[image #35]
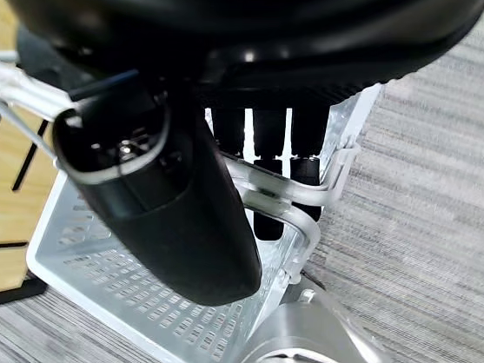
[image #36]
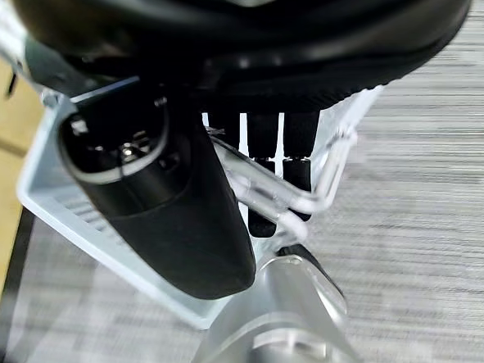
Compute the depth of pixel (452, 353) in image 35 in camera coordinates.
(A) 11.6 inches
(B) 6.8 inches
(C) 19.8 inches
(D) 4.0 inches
(C)
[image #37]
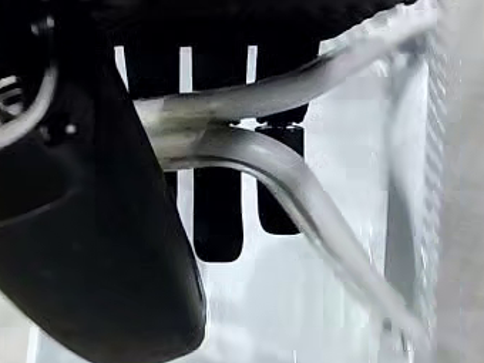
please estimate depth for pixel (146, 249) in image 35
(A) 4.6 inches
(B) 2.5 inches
(B)
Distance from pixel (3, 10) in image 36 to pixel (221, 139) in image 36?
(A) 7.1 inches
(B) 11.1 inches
(A)
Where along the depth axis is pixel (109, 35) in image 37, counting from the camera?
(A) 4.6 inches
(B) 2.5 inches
(B)
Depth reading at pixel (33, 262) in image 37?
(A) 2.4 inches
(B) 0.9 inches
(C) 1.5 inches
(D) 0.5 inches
(A)
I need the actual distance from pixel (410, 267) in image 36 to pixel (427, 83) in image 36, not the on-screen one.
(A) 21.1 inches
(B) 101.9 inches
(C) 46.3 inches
(A)
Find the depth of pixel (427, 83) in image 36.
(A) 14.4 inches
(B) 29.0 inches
(B)
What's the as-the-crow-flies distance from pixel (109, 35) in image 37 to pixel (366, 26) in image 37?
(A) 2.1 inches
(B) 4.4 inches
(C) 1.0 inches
(B)
